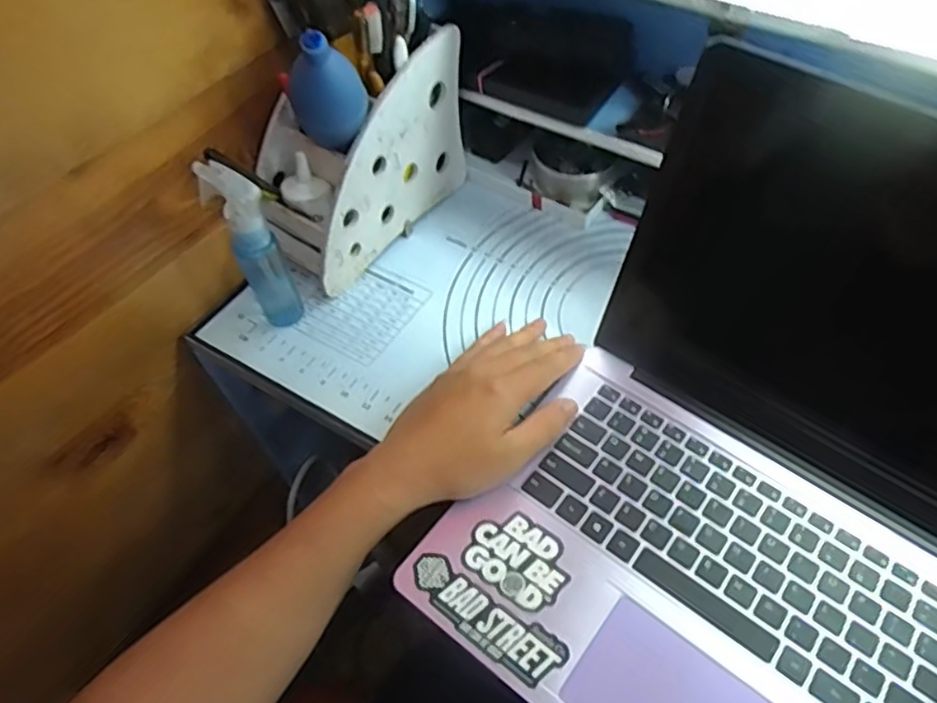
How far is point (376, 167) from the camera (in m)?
0.459
